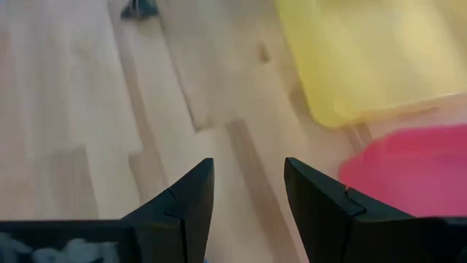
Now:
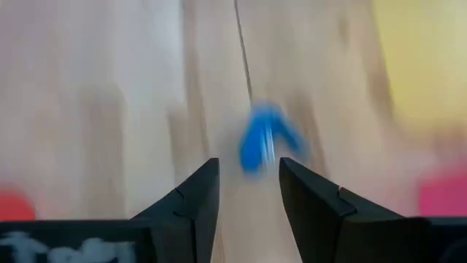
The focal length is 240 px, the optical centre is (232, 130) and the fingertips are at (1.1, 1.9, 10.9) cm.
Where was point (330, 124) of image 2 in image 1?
[264, 140]
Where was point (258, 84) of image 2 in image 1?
[200, 115]
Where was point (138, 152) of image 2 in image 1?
[106, 192]
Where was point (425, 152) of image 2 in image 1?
[340, 146]
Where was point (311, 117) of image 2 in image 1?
[248, 138]
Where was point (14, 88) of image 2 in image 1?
out of view
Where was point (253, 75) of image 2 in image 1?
[194, 109]
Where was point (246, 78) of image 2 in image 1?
[189, 112]
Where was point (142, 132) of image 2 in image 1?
[107, 175]
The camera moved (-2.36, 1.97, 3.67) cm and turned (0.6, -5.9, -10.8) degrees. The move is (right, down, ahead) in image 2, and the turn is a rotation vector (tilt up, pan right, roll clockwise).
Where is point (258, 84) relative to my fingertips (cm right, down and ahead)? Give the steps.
Match in image 1: (200, 115)
Lens distortion: small
Without the rotation = (200, 115) rotated by (-0.6, 5.9, 10.8) degrees = (228, 114)
Shift in x = 228 - 258 = -30 px
Pixels from centre = 228 - 232 = -4 px
Depth = (focal length * move right - pixels from centre * move ahead) / shift = (240 * (-2.36) - (-4) * 3.67) / (-30) = (-566.4 - (-14.68)) / (-30) = -551.72 / (-30) = 18.4 cm
Right of the camera = (x - centre x) * depth / focal length = (258 - 232) * 18.4 / 240 = 2.0 cm
Down from the camera = (y - centre y) * depth / focal length = (84 - 130) * 18.4 / 240 = -3.5 cm
From the fingertips = (right, down, depth) - fingertips = (2.0, -3.5, 18.4) - (1.1, 1.9, 10.9) = (0.9, -5.4, 7.5) cm
Between the fingers? no
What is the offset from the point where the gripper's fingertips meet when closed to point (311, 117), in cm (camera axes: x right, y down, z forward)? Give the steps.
Match in image 1: (248, 138)
Lens distortion: small
Without the rotation = (248, 138) rotated by (-0.6, 5.9, 10.8) degrees = (271, 146)
Shift in x = 271 - 311 = -40 px
Pixels from centre = 271 - 232 = 39 px
Depth = (focal length * move right - pixels from centre * move ahead) / shift = (240 * (-2.36) - 39 * 3.67) / (-40) = (-566.4 - 143.13) / (-40) = -709.53 / (-40) = 17.7 cm
Right of the camera = (x - centre x) * depth / focal length = (311 - 232) * 17.7 / 240 = 5.8 cm
Down from the camera = (y - centre y) * depth / focal length = (117 - 130) * 17.7 / 240 = -1.0 cm
From the fingertips = (right, down, depth) - fingertips = (5.8, -1.0, 17.7) - (1.1, 1.9, 10.9) = (4.7, -2.9, 6.8) cm
Between the fingers? no
